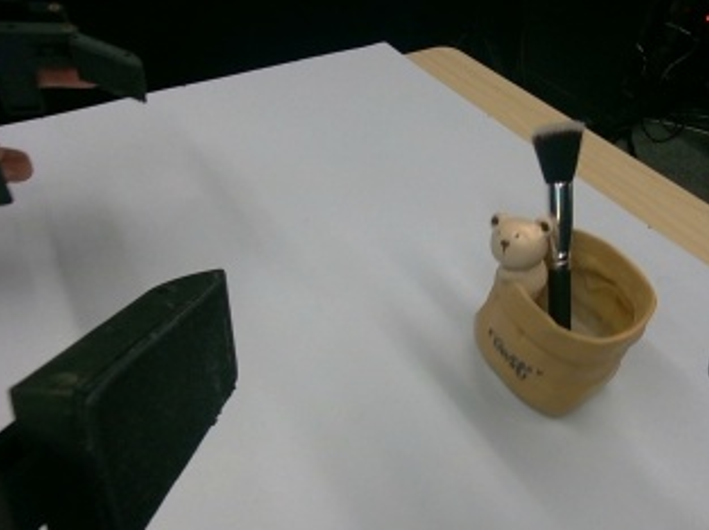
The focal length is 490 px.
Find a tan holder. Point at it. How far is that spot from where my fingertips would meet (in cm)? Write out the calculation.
Where the fingertips would meet: at (468, 295), depth ≈ 11.2 cm
Tan holder: at (556, 363), depth ≈ 23.7 cm
Forward = object depth − fingertip depth = 23.7 − 11.2 = 12.5 cm
Right of the fingertips ≈ 5.3 cm
Down from the fingertips ≈ 4.2 cm
Total distance = √(forward² + right² + down²) = √(12.5² + 5.3² + 4.2²) = 14.2 cm
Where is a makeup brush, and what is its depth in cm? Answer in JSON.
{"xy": [558, 137], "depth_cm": 23.1}
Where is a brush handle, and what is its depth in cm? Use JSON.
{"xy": [558, 275], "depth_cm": 24.2}
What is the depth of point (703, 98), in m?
1.846
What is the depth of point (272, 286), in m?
0.326
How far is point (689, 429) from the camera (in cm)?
27.2
